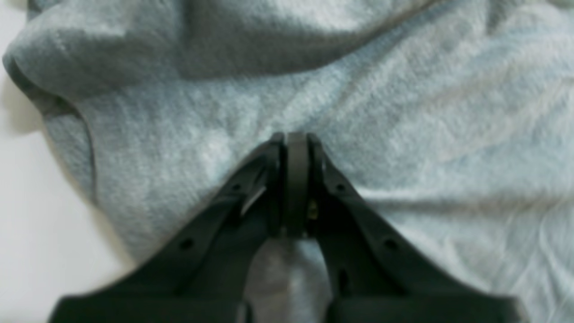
(1) What's the distance to the grey fabric seen at 403,112 from the camera position, in centimeters? Number only.
Solution: 12.5
(2) Farther one, point 69,216 or point 153,276?
Solution: point 69,216
(3) What distance is there between point 449,211 and the grey fabric seen at 403,112, in centimeters? Number only.
Solution: 5.4
(4) If I'm looking through this camera, how far away is point 449,211, in centimeters? Number only.
Solution: 12.0
(5) If I'm looking through this camera, how far away is point 89,274, in centimeters? Number only.
Solution: 10.8
